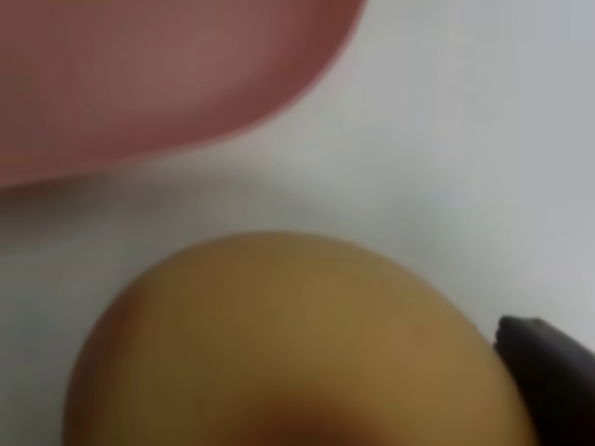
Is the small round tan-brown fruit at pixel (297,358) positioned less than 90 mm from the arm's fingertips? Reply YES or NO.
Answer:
YES
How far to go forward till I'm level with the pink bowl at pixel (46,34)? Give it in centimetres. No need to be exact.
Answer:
4 cm.
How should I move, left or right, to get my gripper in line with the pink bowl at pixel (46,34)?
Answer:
left
